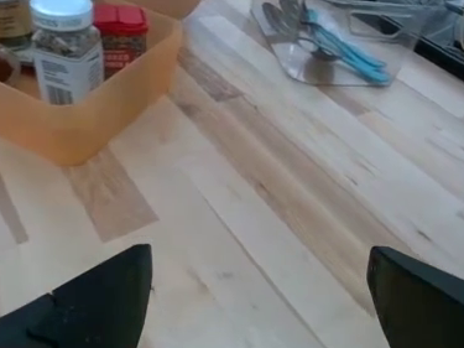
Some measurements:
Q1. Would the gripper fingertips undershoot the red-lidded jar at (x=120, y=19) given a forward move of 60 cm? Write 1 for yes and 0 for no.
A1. 0

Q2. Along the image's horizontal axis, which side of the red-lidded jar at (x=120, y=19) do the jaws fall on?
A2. Right

